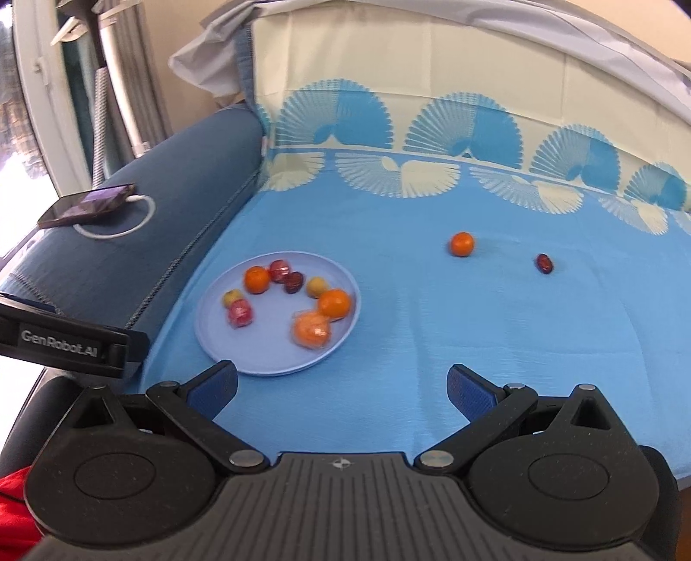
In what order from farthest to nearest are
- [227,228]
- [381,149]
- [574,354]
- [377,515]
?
[381,149], [227,228], [574,354], [377,515]

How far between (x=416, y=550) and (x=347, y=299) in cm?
34.5

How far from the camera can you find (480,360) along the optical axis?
33.3 centimetres

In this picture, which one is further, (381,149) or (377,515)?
(381,149)

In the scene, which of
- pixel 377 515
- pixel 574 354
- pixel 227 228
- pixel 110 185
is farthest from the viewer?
pixel 227 228

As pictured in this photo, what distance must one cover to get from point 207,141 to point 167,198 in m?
0.19

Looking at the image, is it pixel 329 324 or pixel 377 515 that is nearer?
pixel 377 515

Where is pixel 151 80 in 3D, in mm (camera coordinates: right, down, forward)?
(-652, -712, 779)

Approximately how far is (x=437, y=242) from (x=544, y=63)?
527 mm

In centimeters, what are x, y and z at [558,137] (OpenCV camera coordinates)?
(50.3, -35.6, 57.0)

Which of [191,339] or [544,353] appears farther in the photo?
[191,339]

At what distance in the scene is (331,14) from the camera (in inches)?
20.49

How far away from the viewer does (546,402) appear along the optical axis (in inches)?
3.12

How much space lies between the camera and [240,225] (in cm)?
54.7

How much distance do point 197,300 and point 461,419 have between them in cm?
35.8

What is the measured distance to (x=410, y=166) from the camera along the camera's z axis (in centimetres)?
66.8

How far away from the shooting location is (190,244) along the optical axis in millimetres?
457

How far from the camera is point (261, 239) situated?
1.722 ft

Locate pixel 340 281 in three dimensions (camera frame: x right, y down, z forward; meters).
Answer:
(-0.003, -0.011, 0.415)

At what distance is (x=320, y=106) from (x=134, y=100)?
631 mm

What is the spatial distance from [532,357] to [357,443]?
22.3 centimetres

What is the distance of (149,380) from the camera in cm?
31.2

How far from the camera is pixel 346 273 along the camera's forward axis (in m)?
0.41
